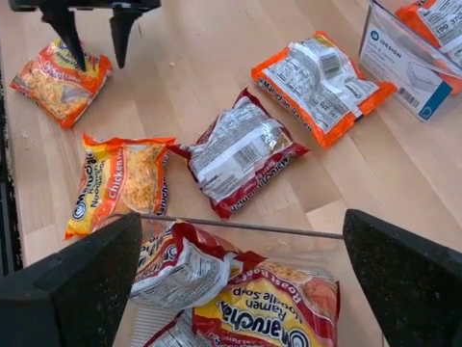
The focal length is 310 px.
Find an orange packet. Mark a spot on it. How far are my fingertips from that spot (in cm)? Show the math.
Where the fingertips would meet: pixel (246, 226), depth ≈ 10.9 cm
Orange packet: pixel (122, 188), depth ≈ 35.1 cm
Ahead = object depth − fingertip depth = 35.1 − 10.9 = 24.2 cm
Right of the fingertips ≈ -11.6 cm
Down from the fingertips ≈ -0.1 cm
Total distance = √(ahead² + right² + down²) = √(24.2² + (-11.6)² + (-0.1)²) = 26.8 cm
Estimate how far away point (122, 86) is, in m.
0.456
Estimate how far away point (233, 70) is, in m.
0.441
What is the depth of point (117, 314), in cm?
8.6
